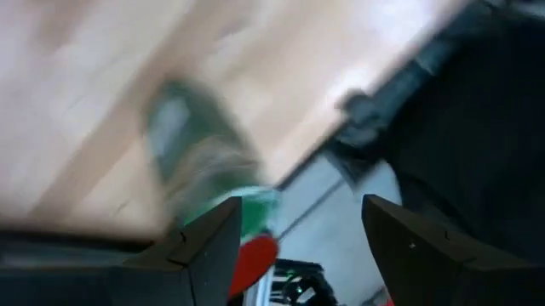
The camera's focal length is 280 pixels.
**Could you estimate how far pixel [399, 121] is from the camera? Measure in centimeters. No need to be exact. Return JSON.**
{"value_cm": 35}

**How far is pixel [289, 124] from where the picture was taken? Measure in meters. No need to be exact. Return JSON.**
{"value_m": 0.26}

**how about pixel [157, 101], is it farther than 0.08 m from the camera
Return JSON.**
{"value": true}

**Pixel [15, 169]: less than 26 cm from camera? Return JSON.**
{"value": true}

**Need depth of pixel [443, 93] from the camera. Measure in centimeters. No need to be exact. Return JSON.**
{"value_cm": 33}

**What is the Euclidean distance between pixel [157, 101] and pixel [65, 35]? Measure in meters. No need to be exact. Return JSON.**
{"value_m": 0.06}

